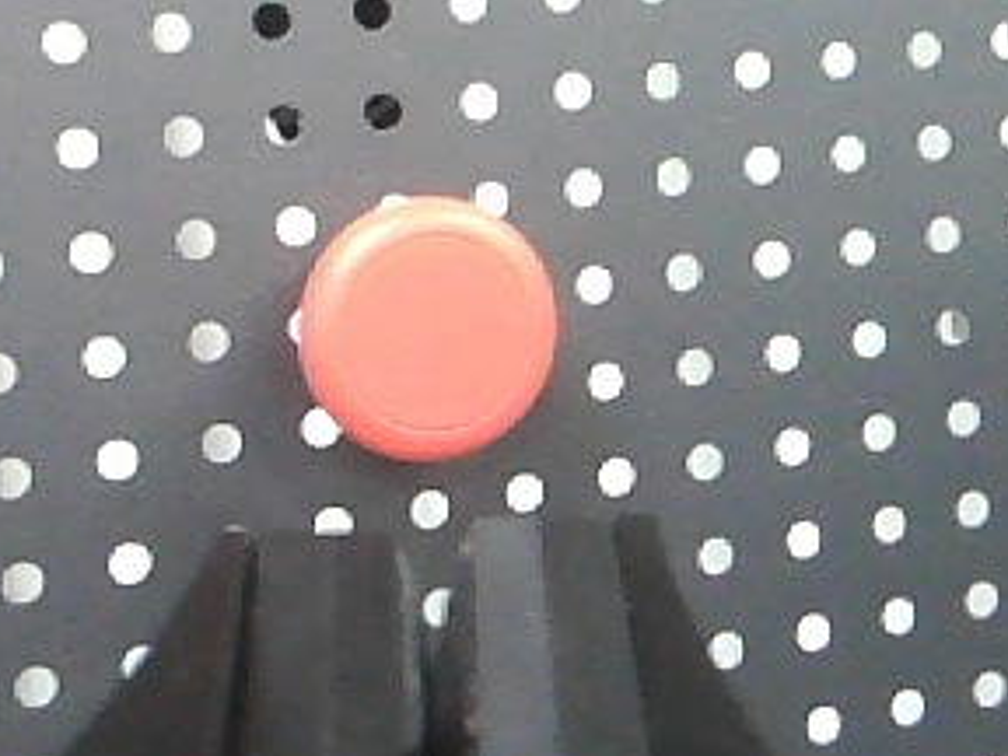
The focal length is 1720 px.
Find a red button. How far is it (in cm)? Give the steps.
Location: (425, 327)
Edge pixels: (430, 197), (430, 460)
Apparent size = 460 - 197 = 263 px
True size ≈ 3.9 cm
Distance = focal length × true size / apparent size = 1720 × 3.9 / 263 = 25.5 cm
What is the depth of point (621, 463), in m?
0.281
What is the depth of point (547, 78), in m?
0.275
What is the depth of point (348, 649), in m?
0.101
